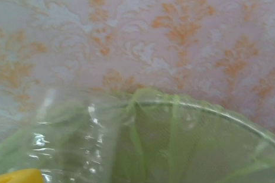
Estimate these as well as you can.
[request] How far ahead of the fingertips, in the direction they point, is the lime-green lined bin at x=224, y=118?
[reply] roughly 10.0 cm
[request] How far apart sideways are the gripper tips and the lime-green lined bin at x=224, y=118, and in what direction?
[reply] 5.5 cm right
